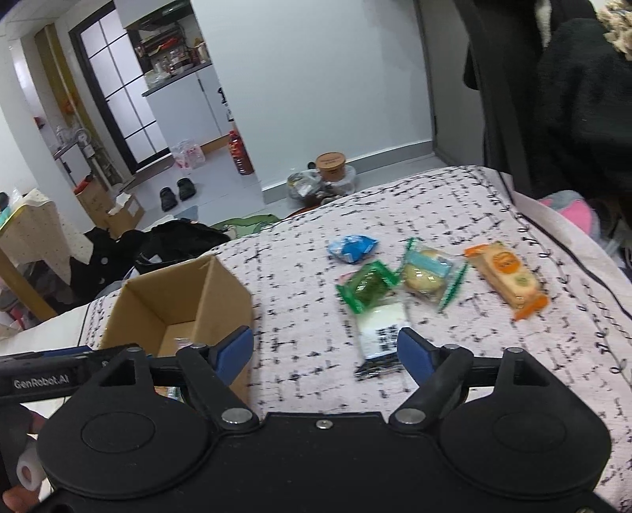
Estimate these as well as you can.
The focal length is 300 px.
Question: Which of the two, the box at x=211, y=312 or the green packet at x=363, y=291, is physically smaller?
Answer: green packet

Question: With the green packet as the goal, is the required motion of the box at x=211, y=312 to the left or to the right in the image?
Answer: right

